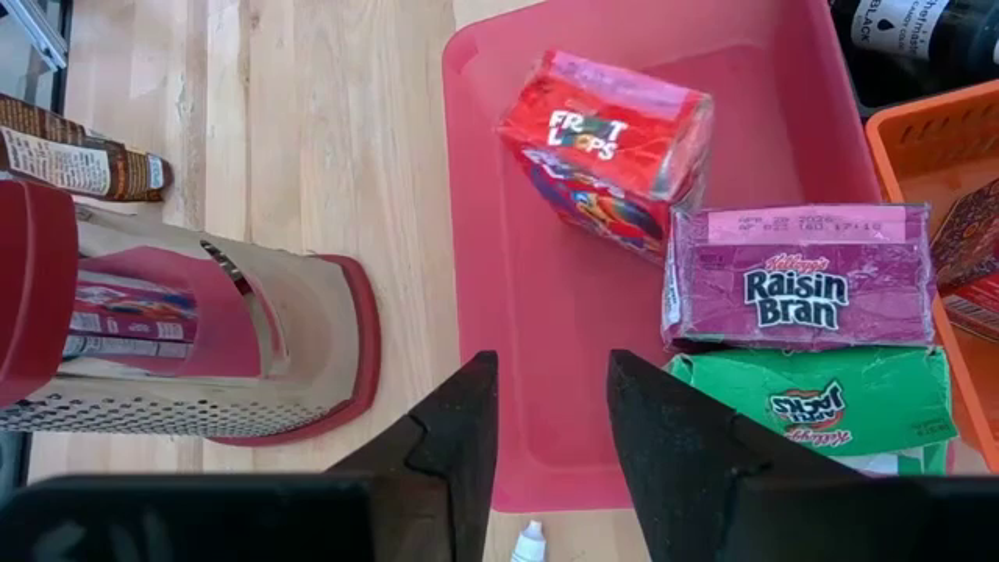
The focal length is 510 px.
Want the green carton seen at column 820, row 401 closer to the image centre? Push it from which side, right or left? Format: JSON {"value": "right"}
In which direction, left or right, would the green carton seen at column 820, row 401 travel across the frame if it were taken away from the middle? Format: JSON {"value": "right"}
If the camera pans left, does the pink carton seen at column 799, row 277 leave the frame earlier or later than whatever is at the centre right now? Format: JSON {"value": "earlier"}
